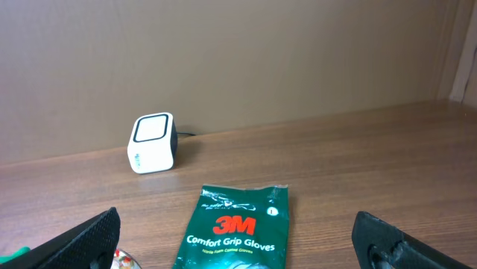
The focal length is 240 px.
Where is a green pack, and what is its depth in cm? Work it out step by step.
Pixel: (235, 236)
Edge pixels: (187, 227), (288, 227)
Size in pixels = 288 - 187 = 101 px
True size ≈ 13.4 cm
Distance = focal length × true size / size in pixels = 240 × 13.4 / 101 = 31.8 cm
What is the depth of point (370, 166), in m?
0.42
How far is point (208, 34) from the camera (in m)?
0.54
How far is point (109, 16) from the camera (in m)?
0.52
